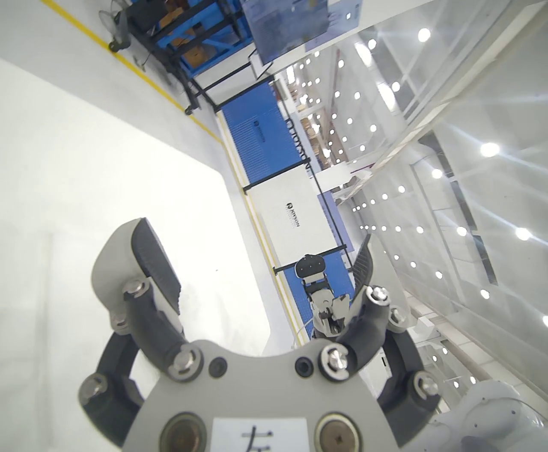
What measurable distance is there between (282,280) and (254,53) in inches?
111.37

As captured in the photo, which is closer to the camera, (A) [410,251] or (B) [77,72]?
(B) [77,72]

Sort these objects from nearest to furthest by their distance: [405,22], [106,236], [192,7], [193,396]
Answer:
[193,396] → [106,236] → [192,7] → [405,22]

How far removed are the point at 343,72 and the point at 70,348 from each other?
628.9cm

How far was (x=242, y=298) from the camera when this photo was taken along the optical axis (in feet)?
1.828

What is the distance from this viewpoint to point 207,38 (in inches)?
83.43

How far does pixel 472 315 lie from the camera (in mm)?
4047

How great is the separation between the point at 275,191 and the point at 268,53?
5.215 feet

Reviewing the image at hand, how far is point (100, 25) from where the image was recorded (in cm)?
132.5

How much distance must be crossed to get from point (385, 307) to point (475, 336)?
642.4 centimetres

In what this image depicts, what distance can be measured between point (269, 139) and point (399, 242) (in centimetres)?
497.7

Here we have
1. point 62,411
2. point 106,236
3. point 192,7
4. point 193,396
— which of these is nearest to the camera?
point 193,396

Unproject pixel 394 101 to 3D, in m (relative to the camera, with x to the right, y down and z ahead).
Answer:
(2.606, -2.528, 3.985)

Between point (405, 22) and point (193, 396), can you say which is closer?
point (193, 396)

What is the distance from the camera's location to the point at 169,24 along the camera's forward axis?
66.85 inches

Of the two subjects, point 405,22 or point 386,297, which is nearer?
point 386,297

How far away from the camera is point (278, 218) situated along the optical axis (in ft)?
9.716

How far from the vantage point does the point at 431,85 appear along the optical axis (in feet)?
10.705

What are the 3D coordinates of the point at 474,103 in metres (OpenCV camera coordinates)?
(3.309, -1.945, 2.941)

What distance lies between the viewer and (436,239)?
4.517 meters

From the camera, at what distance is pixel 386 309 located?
0.252 ft

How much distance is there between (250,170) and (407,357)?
315.0 centimetres

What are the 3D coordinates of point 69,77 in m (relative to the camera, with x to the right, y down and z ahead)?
(-1.058, -0.797, 0.991)
